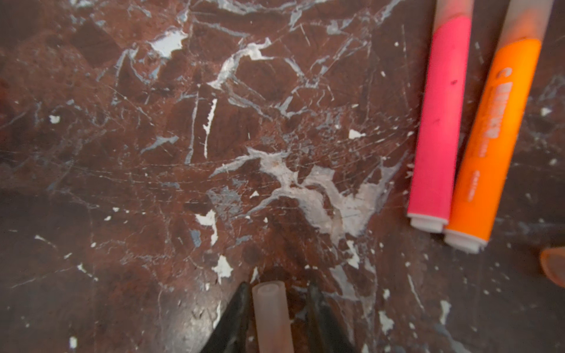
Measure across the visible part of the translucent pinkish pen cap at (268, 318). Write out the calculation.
Physical span ≈ 1.6 cm
Edges: (255, 320), (289, 316)
Span in the image = √((289 − 255)² + (320 − 316)²) = 34 px
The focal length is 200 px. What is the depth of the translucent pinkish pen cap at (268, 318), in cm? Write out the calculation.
Depth = focal length × physical span ÷ span in the image = 200 × 1.6 ÷ 34 = 9.4 cm
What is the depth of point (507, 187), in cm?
10.1
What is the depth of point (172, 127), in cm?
11.2
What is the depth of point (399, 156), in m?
0.10
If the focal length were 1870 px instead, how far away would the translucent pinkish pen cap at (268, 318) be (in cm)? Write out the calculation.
Depth = focal length × physical span ÷ span in the image = 1870 × 1.6 ÷ 34 = 88.0 cm
